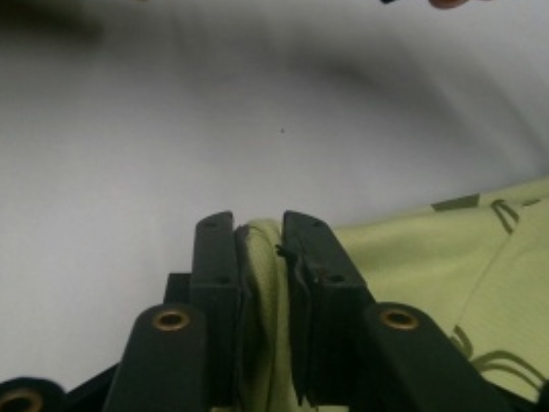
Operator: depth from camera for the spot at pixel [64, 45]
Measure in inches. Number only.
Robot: 6.8
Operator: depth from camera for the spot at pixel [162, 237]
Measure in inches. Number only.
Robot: 5.3
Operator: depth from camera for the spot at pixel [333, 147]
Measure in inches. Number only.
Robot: 6.8
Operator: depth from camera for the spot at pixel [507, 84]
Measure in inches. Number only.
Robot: 8.6
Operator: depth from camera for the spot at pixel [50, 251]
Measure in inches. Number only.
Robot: 4.9
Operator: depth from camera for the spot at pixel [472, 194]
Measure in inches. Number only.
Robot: 6.9
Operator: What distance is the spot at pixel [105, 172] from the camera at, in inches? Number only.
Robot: 5.7
